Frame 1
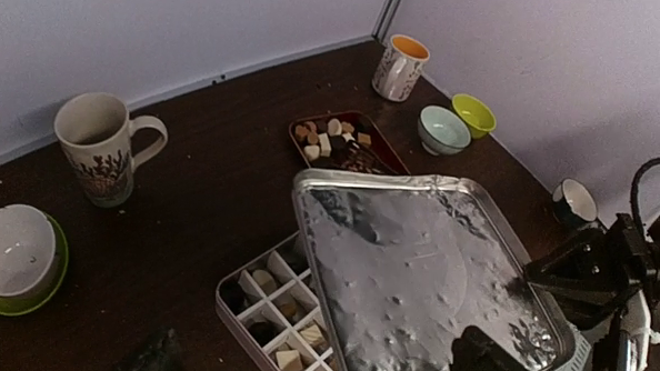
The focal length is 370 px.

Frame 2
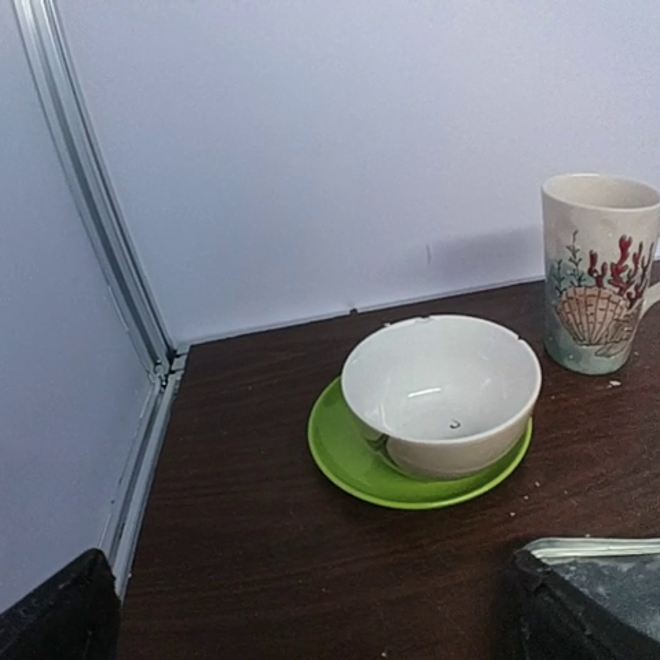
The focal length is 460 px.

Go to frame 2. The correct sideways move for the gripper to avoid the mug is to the left.
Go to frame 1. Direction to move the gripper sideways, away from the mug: right.
